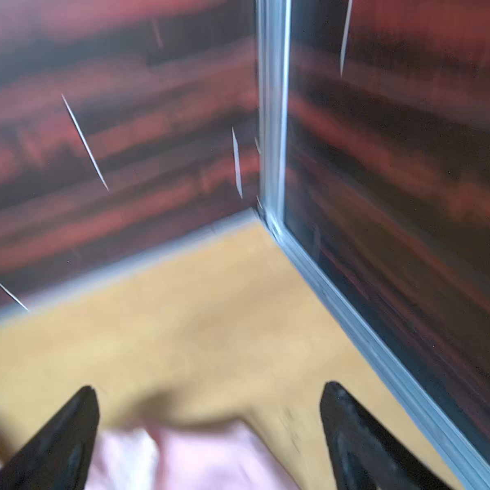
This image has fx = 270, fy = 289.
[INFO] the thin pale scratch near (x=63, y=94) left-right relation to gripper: Left
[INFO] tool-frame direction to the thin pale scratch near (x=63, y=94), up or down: Up
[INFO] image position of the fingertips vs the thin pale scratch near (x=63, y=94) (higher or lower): Lower
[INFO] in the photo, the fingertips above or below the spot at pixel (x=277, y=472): Above
